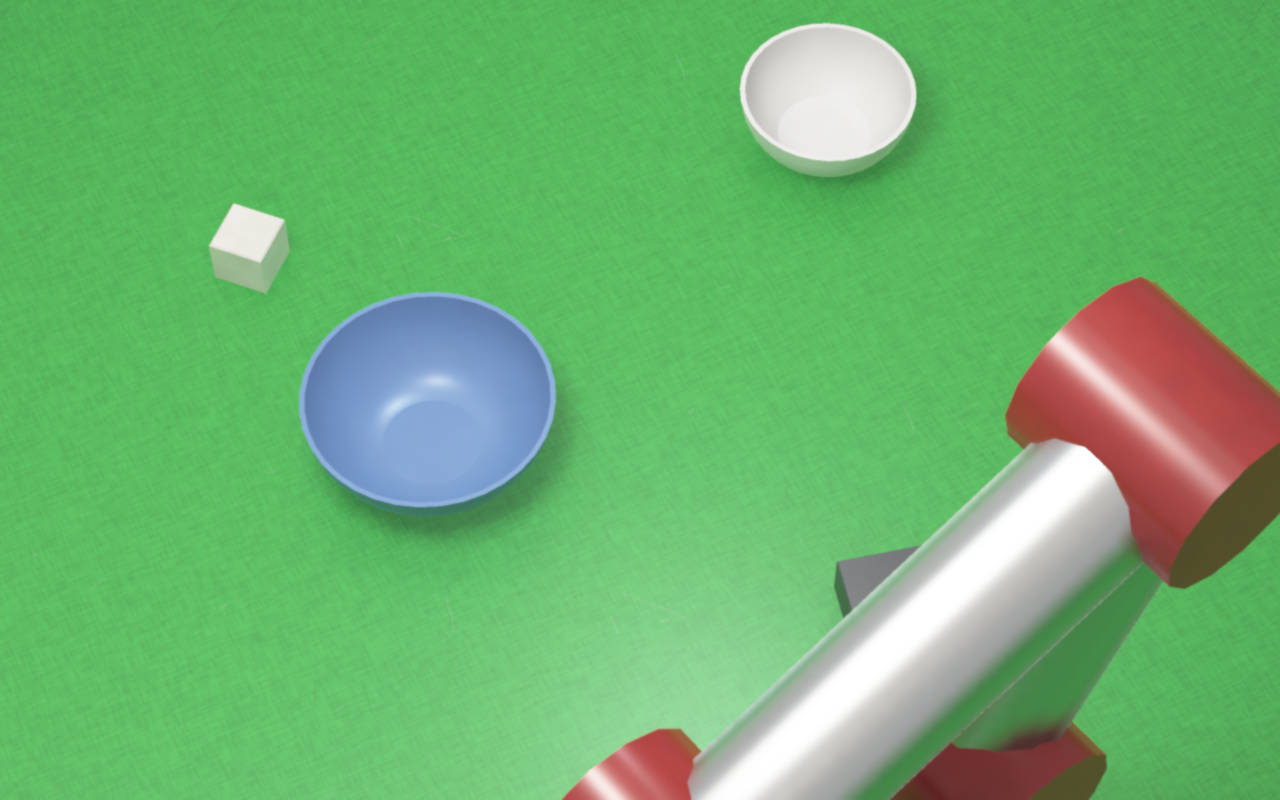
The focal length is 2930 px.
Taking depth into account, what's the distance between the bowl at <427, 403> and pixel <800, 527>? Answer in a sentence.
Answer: The distance from the bowl at <427, 403> to pixel <800, 527> is 0.24 m.
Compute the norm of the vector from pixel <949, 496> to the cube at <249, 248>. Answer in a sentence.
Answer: The distance from pixel <949, 496> to the cube at <249, 248> is 0.45 m.
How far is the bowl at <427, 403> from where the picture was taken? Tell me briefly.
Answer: The bowl at <427, 403> is at a depth of 1.77 m.
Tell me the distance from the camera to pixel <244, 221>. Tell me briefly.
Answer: Along the camera's viewing axis, pixel <244, 221> is 1.81 m out.
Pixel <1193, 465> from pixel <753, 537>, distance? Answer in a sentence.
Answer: A string stretched from pixel <1193, 465> to pixel <753, 537> would measure 0.51 m.
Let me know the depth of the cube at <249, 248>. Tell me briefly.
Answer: The cube at <249, 248> is at a depth of 1.80 m.
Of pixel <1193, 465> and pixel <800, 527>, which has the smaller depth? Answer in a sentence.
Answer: When pixel <1193, 465> and pixel <800, 527> are compared by distance to the camera, the closer is pixel <1193, 465>.
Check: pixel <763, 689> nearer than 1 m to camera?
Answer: No.
